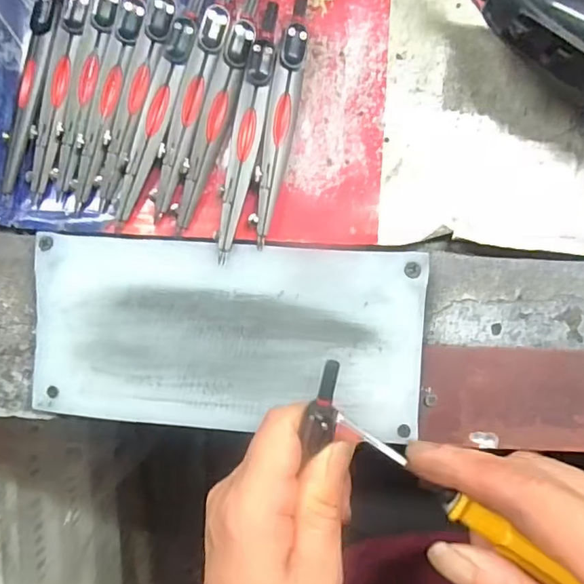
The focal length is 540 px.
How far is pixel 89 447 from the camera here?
0.61m

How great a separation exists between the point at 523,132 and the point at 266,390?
182mm

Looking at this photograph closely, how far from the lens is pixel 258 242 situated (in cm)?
27.0

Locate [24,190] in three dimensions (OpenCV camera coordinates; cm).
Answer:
(-14.1, -5.3, 28.7)

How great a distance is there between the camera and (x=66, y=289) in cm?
28.1

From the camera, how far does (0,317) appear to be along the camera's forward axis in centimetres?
29.1

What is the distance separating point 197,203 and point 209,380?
9.0 centimetres

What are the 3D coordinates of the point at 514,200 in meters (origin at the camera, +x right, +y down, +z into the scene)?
(0.110, -0.045, 0.265)

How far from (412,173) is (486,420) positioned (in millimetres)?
129

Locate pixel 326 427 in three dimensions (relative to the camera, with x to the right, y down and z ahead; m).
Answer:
(0.015, 0.058, 0.230)

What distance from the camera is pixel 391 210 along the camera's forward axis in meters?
0.27

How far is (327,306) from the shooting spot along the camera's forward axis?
269mm

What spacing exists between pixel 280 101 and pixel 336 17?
2.17 inches

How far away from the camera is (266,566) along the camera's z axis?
0.21 m

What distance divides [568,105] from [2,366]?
322 mm

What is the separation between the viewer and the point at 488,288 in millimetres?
270

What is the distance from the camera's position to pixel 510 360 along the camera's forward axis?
26.7cm
